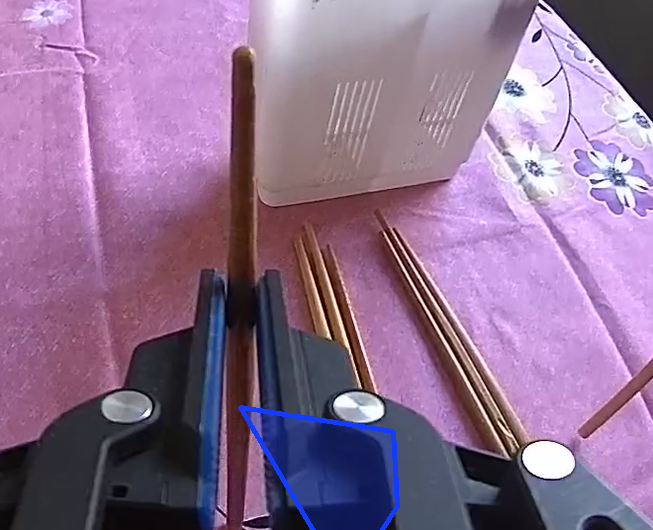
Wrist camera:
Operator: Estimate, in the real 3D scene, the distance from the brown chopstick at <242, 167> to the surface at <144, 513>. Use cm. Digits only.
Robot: 8.2
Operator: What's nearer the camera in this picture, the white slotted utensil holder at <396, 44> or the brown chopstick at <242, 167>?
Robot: brown chopstick
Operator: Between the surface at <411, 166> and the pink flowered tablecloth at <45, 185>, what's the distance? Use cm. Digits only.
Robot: 21.8
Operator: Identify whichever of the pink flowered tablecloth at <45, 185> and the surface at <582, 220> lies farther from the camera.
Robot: surface at <582, 220>
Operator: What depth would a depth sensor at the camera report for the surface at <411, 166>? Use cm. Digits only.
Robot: 35.6
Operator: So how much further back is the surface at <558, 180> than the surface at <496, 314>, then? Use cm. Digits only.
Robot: 6.6
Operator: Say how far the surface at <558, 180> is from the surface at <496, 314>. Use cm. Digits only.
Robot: 12.6
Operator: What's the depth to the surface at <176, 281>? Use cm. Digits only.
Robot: 31.3
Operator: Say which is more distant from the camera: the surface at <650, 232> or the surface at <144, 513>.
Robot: surface at <650, 232>
